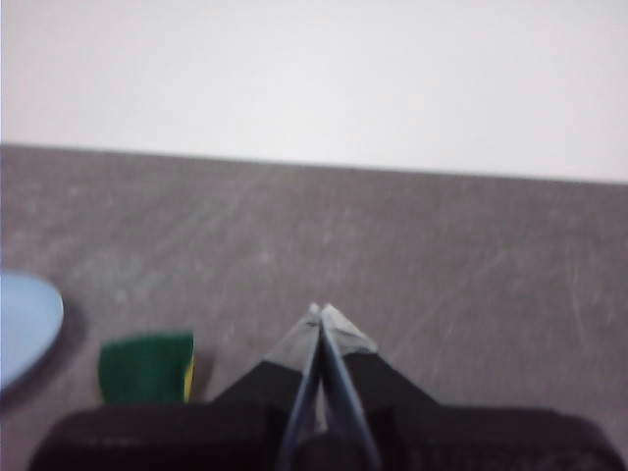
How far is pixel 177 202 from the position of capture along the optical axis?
2.160ft

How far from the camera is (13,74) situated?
2.737ft

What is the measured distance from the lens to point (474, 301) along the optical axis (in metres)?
0.451

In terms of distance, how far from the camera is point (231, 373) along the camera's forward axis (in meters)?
0.363

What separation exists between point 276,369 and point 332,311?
0.130ft

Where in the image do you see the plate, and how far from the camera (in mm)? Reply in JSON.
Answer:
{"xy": [25, 325], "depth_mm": 400}

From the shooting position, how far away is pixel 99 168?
78.8 cm

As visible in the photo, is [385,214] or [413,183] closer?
[385,214]

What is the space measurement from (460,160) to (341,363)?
0.733 m

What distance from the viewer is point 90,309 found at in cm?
43.5

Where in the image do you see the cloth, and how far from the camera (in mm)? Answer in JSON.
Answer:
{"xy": [148, 368], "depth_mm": 323}

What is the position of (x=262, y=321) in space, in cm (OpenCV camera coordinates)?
(-5.6, 8.3, 42.0)

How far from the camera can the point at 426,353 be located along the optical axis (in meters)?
0.384

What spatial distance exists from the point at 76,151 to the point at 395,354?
0.777 meters

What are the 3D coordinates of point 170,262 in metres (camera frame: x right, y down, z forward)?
(-0.175, 0.033, 0.512)

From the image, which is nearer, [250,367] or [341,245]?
[250,367]

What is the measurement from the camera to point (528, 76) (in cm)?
69.1

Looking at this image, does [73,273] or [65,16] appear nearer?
[73,273]

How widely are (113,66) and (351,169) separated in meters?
0.465
